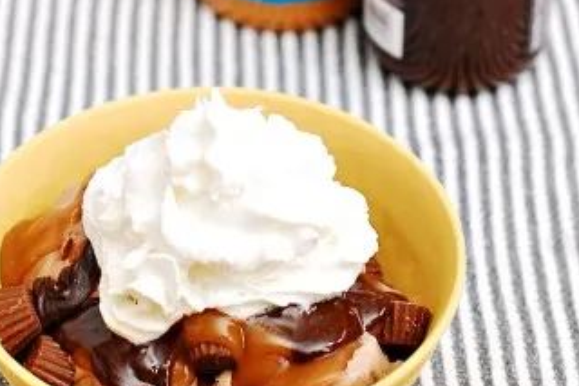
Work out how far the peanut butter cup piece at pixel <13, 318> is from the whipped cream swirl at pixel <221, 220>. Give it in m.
0.071 m
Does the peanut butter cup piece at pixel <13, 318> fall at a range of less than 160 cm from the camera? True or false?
true
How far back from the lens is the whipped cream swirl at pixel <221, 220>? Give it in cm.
72.5 cm
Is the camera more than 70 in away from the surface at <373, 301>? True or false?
false
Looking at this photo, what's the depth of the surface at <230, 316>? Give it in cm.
72.7 cm
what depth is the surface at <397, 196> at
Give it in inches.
30.9 in
